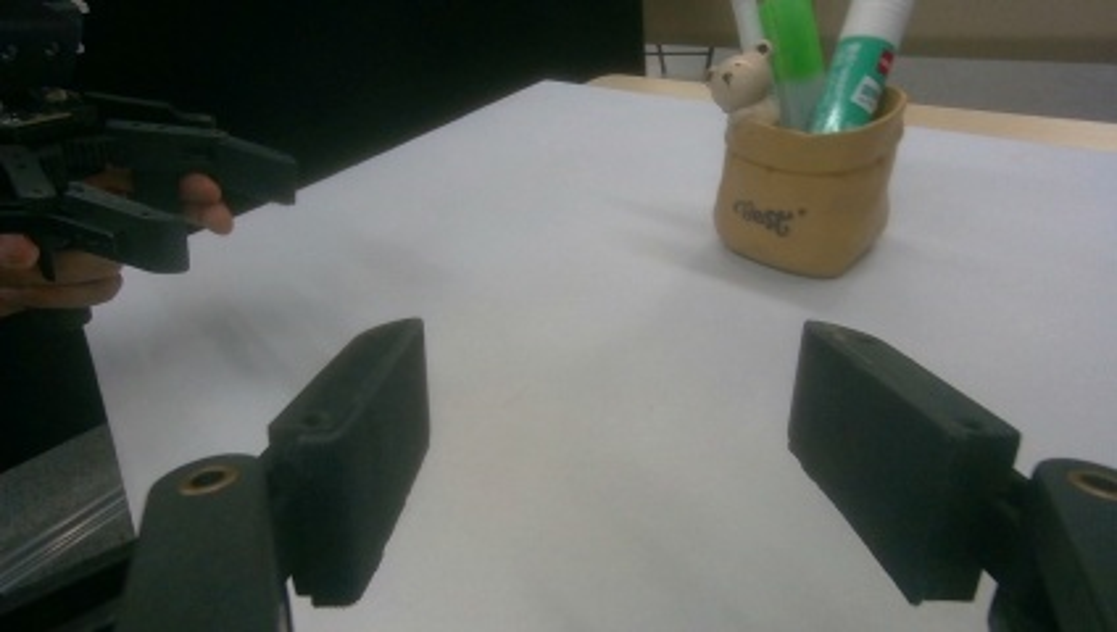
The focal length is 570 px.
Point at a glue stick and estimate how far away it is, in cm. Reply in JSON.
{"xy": [860, 72], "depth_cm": 25.3}
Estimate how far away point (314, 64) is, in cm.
90.2
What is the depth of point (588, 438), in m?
0.23
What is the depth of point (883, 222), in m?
0.28
